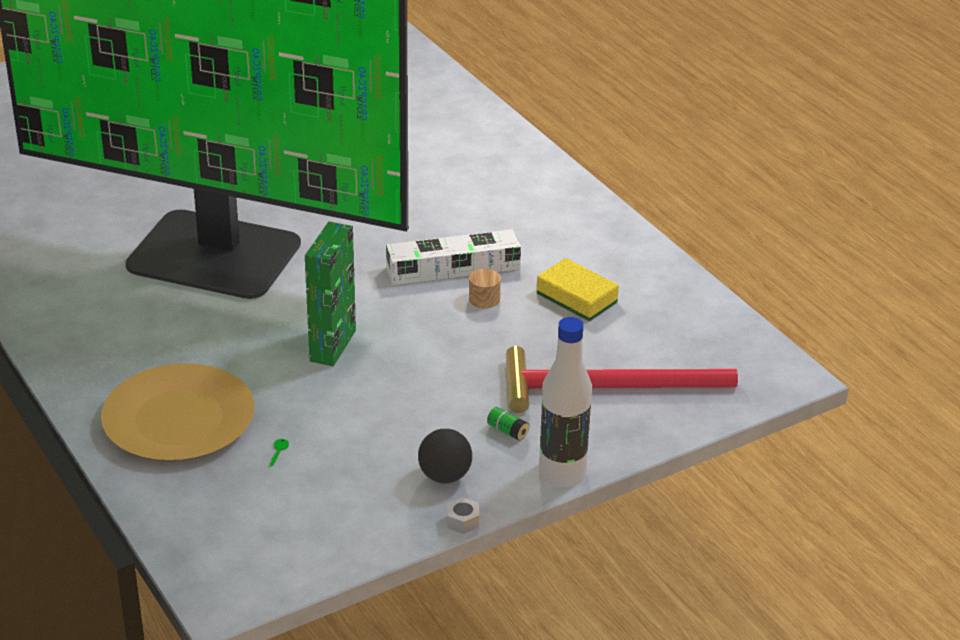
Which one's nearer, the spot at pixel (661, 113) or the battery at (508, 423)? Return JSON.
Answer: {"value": "battery at (508, 423)"}
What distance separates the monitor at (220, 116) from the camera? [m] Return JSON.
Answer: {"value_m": 2.54}
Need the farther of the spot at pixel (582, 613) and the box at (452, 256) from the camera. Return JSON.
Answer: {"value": "spot at pixel (582, 613)"}
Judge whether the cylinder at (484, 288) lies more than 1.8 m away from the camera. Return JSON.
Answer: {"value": true}
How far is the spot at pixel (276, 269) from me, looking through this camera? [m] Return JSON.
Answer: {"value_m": 2.66}
